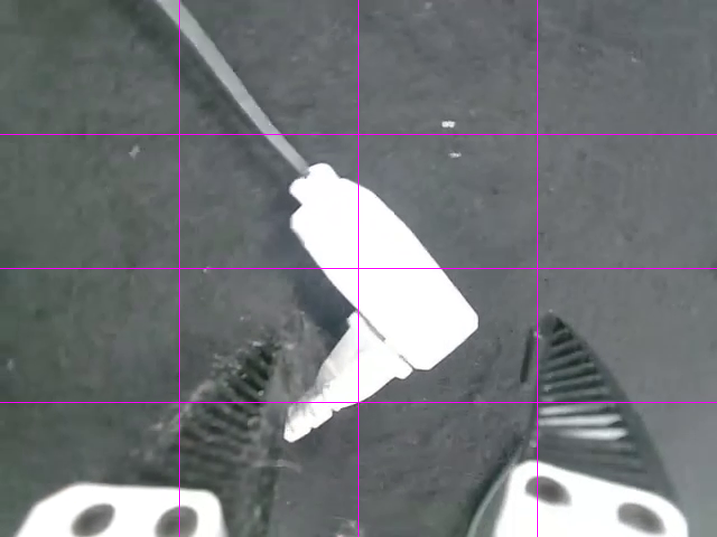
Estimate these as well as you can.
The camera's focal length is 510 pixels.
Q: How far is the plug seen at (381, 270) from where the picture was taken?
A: 122 mm
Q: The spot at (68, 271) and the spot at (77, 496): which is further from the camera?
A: the spot at (68, 271)
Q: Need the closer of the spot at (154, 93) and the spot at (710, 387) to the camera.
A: the spot at (154, 93)
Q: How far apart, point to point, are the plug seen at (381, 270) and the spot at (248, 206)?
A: 41 mm
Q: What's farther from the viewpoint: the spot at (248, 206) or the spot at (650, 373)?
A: the spot at (650, 373)
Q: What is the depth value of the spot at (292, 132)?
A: 130 mm
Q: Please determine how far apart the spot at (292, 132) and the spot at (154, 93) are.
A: 34 mm
